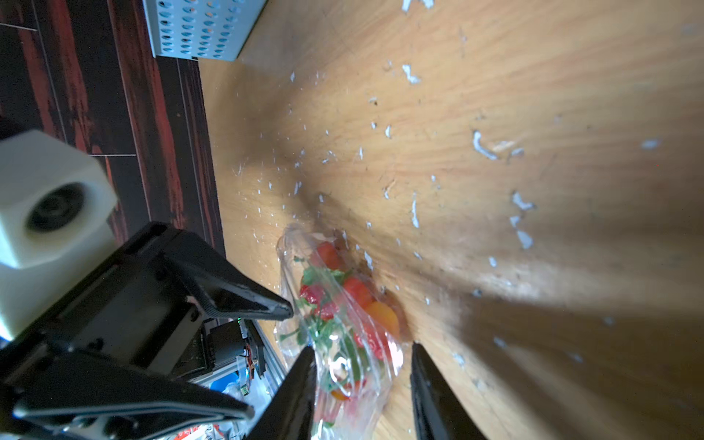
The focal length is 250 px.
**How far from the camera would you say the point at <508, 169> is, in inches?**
2.9 inches

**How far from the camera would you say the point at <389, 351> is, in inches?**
4.6 inches

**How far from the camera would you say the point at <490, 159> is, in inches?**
3.1 inches

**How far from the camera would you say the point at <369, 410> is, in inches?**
4.9 inches

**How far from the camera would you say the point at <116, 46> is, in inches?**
21.9 inches

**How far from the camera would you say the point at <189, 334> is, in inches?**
6.6 inches

